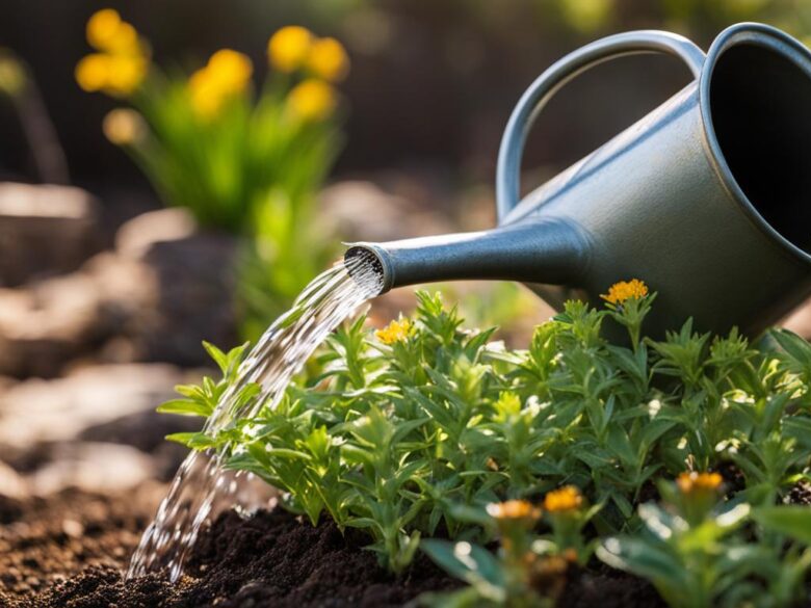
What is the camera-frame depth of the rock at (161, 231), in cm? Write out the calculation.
Opposite edges: (115, 251), (193, 216)
True size across the view: about 40.6 cm
Apparent size = sqrt((193 - 115)^2 + (251 - 216)^2) = 85 px
Focal length: about 1100 px
Depth = focal length * true size / apparent size = 1100 * 40.6 / 85 = 525.4 cm
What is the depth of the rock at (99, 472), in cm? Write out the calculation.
Opposite edges: (29, 476), (155, 472)
True size across the view: about 32.1 cm
Apparent size = sqrt((155 - 29)^2 + (476 - 472)^2) = 126 px
Depth = focal length * true size / apparent size = 1100 * 32.1 / 126 = 280.2 cm
